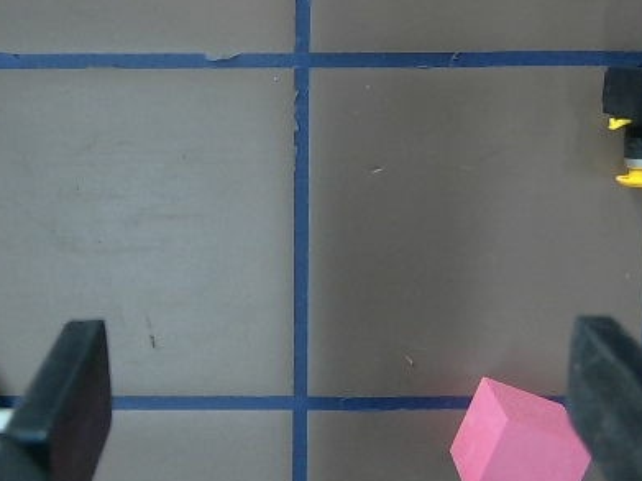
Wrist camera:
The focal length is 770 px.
Q1. Question for the scene: gripper goes 10 cm ahead in its facing direction — is the yellow cap at (639, 179) still beyond it?
A) No B) Yes
A1. B)

Q2. Align with the yellow cap at (639, 179): left or right?
A) right B) left
A2. A)

